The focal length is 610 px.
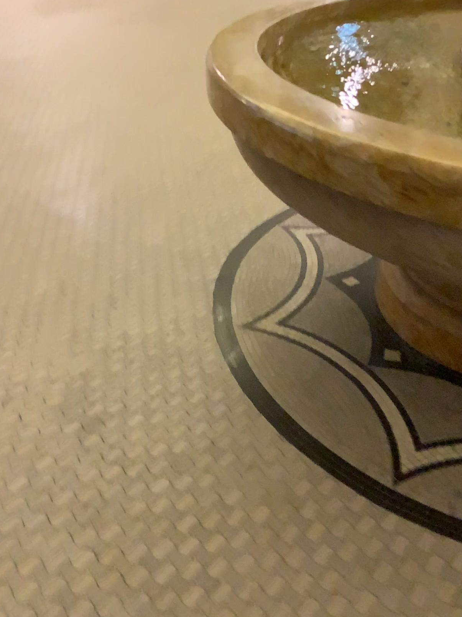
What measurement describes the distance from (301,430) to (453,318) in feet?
1.80

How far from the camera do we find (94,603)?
120cm

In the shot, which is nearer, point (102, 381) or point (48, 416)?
point (48, 416)

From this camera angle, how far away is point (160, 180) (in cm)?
291

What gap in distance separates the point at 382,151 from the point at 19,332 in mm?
1354

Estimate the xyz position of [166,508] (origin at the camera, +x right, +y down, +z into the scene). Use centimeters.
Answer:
(-15, 46, 138)

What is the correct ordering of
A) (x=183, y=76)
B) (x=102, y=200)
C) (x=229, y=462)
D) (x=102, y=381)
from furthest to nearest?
1. (x=183, y=76)
2. (x=102, y=200)
3. (x=102, y=381)
4. (x=229, y=462)

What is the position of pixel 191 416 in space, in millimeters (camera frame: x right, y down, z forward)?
(-104, 289, 1623)

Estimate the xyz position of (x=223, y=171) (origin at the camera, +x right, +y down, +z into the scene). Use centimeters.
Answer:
(-4, -67, 297)

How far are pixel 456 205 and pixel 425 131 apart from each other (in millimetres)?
255

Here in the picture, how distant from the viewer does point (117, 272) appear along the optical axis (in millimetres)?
2220

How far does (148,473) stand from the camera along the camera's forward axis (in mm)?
1463

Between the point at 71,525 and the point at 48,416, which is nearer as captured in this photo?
the point at 71,525

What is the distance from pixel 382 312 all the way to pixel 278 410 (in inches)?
21.4

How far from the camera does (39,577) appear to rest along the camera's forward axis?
124 centimetres

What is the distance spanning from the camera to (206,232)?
2.47m

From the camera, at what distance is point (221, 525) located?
1.34 m

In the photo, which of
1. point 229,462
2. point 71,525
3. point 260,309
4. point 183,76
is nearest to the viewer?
point 71,525

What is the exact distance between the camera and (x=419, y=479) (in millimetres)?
1439

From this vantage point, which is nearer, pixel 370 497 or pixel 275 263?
pixel 370 497

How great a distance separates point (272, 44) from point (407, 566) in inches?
57.7

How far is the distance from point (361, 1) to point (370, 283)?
100 cm

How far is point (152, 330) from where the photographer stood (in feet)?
6.34
